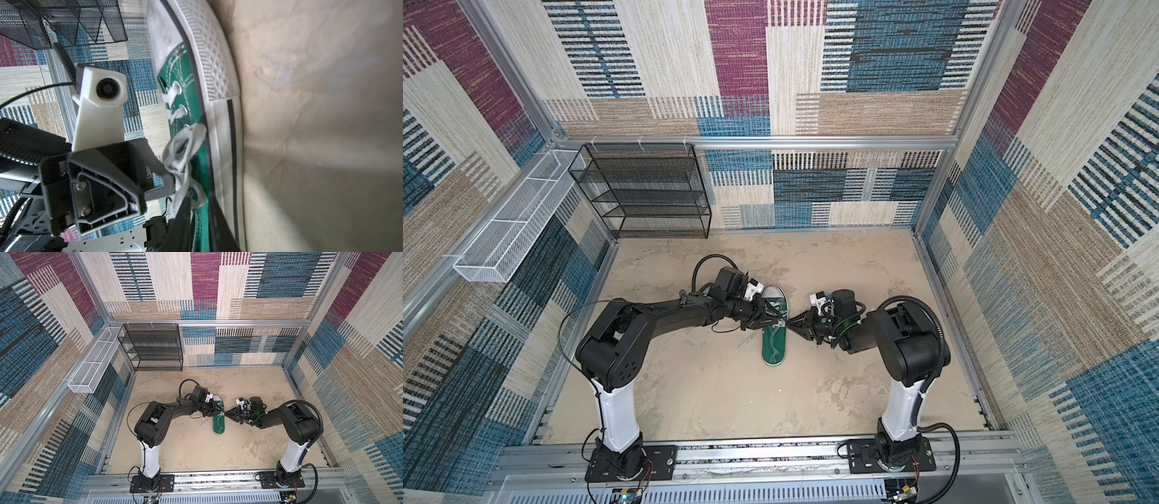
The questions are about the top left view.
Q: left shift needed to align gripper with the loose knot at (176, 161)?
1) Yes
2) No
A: 1) Yes
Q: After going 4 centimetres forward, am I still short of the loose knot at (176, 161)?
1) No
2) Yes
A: 1) No
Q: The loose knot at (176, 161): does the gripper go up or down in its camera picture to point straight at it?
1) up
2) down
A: 1) up
